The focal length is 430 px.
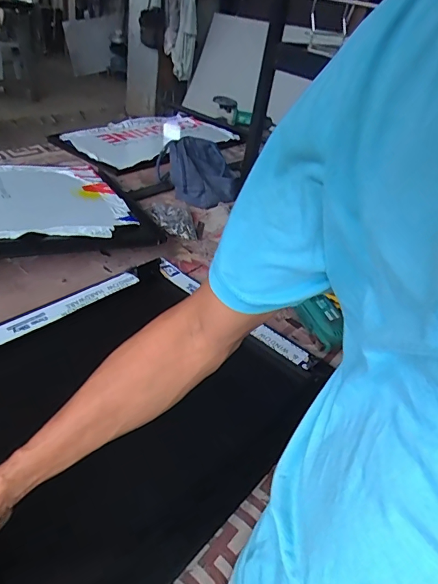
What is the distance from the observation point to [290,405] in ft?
2.073

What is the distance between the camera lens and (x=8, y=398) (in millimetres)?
603

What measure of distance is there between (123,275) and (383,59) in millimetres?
677

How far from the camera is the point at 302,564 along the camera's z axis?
0.972 feet

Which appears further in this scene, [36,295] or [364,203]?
[36,295]

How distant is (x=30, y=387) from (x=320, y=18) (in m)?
0.953

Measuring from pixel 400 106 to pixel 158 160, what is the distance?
117.5 centimetres

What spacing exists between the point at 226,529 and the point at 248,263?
0.344 m

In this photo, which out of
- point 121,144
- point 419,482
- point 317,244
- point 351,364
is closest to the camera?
point 419,482

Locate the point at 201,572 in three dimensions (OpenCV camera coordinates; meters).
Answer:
(-0.019, 0.300, 0.456)

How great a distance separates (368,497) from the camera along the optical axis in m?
0.257

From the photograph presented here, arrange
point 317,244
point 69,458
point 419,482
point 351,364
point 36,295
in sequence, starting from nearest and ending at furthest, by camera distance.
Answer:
point 419,482
point 317,244
point 351,364
point 69,458
point 36,295

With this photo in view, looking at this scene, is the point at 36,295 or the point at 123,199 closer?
the point at 36,295

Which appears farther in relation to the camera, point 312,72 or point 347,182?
point 312,72

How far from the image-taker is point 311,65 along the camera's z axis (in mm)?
969

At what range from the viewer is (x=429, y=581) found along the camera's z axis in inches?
8.66

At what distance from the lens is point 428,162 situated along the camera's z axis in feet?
0.661

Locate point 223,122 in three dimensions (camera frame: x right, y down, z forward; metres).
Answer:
(0.018, -0.736, 1.855)

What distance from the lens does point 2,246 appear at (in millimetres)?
777

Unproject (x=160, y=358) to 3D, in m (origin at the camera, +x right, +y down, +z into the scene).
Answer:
(-0.054, 0.060, 0.390)

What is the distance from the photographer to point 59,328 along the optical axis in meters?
0.706

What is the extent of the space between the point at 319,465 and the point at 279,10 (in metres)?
0.951

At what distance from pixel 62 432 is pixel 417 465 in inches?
11.54
